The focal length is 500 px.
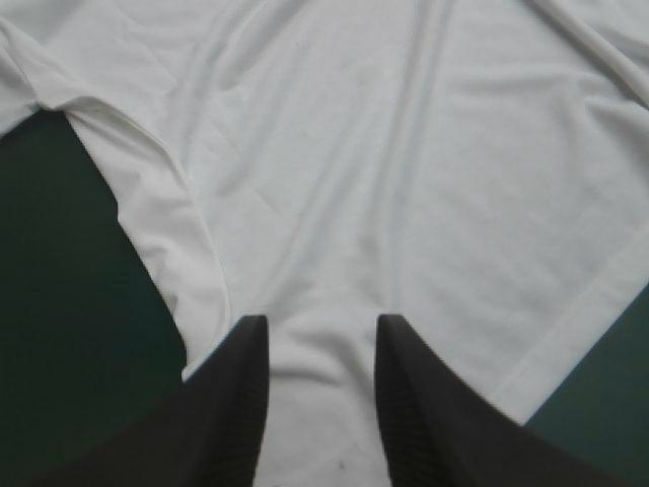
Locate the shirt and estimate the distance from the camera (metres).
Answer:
(406, 183), 0.302 metres

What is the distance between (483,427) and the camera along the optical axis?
2.84 inches

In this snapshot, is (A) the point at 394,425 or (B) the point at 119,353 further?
(B) the point at 119,353

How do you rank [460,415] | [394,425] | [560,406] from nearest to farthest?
[460,415], [394,425], [560,406]

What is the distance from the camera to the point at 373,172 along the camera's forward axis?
30.5 centimetres

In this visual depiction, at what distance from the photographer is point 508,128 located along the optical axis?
0.310m

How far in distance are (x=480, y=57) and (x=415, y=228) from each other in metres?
0.126

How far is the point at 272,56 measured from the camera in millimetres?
341

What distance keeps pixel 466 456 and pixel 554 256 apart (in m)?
0.243

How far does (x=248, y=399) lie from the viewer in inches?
3.70

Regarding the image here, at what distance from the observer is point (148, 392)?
10.93 inches

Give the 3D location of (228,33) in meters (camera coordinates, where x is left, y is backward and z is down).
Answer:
(0.064, -0.352, -0.129)

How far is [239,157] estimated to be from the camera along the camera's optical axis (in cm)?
31.5

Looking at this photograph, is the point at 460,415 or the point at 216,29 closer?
the point at 460,415

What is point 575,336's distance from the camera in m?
0.269

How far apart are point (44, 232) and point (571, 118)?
332 millimetres

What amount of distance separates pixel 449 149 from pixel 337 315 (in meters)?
0.124

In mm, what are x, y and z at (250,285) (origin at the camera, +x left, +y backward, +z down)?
(40, -289, 39)
